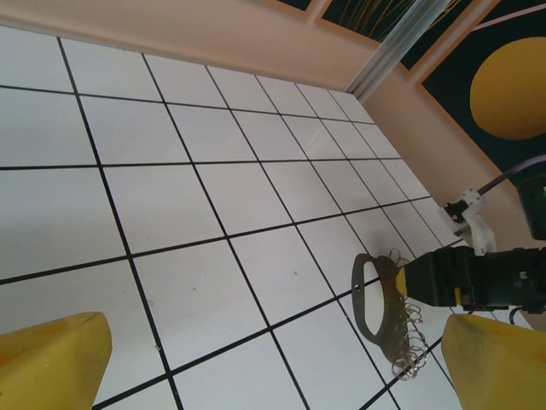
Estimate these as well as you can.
> Are the camera and pixel (505,82) separated by more than 1000mm? (Y/N)
N
> Tell me how far into the scene pixel (206,371) sits, measured from the camera. (Unit: millimeters)
262
> Seen from the camera, which is farther off, pixel (442,61) or pixel (273,225)?
pixel (442,61)
> For my depth test, please say which of pixel (530,391) and pixel (262,287) is the farther object.
pixel (262,287)
> What's the range from the camera to pixel (231,125)? (Unit: millimeters)
468
> Based on this photo, what's the distance between pixel (530,391) and pixel (206,371)? (Unit: millimeters)
241
